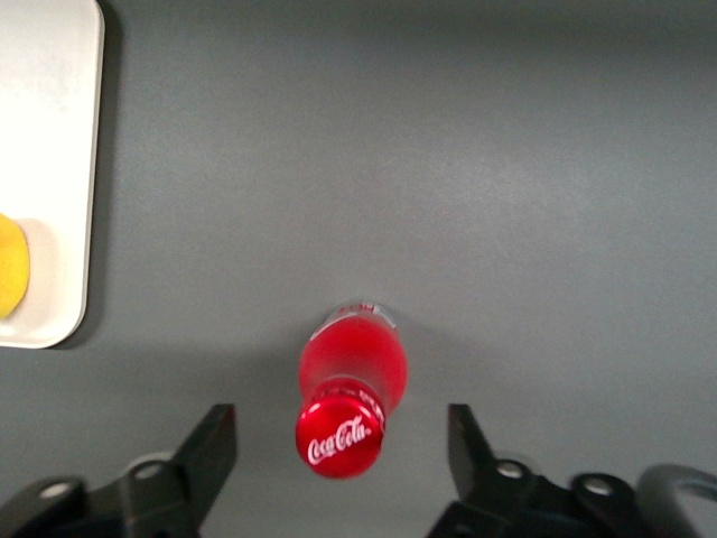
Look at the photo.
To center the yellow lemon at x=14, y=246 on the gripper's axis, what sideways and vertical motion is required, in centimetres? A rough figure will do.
Shift 23 centimetres to the left and 5 centimetres up.
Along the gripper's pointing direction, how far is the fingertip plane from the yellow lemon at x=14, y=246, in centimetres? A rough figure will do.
14 centimetres.
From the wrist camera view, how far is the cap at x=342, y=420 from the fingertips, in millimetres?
20 millimetres.
